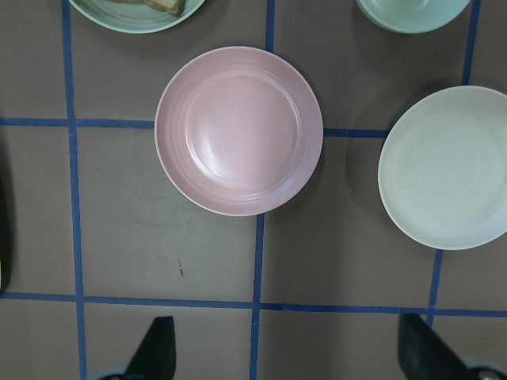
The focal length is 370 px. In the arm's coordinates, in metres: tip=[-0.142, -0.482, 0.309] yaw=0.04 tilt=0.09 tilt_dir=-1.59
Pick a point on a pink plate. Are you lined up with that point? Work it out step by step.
Pink plate: pixel (238, 120)
Where the gripper would land: (266, 189)
Offset right in the image ≈ -0.035 m
Offset up in the image ≈ 0.087 m
Image right, in the arm's axes = (cos(yaw), sin(yaw)) = (cos(0.04), sin(0.04)) = (0.999, 0.040)
Image up, in the arm's axes = (-sin(yaw), cos(yaw)) = (-0.040, 0.999)
Move = offset right × image right + offset up × image up = -0.035 × (0.999, 0.040) + 0.087 × (-0.040, 0.999) = (-0.038, 0.086) m
New position = tip + move = (-0.142, -0.482) + (-0.038, 0.086) = (-0.180, -0.396) m
Length of the move = √((-0.038)² + 0.086²) = 0.094 m
Lined up (within 0.02 m)? 0.094 ≥ 0.02, so no
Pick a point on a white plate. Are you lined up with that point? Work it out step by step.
White plate: pixel (442, 165)
Where the gripper would land: (266, 189)
Offset right in the image ≈ 0.222 m
Offset up in the image ≈ 0.029 m
Image right, in the arm's axes = (cos(yaw), sin(yaw)) = (cos(0.04), sin(0.04)) = (0.999, 0.040)
Image up, in the arm's axes = (-sin(yaw), cos(yaw)) = (-0.040, 0.999)
Move = offset right × image right + offset up × image up = 0.222 × (0.999, 0.040) + 0.029 × (-0.040, 0.999) = (0.221, 0.038) m
New position = tip + move = (-0.142, -0.482) + (0.221, 0.038) = (0.079, -0.444) m
Length of the move = √(0.221² + 0.038²) = 0.224 m
Lined up (within 0.02 m)? 0.224 ≥ 0.02, so no
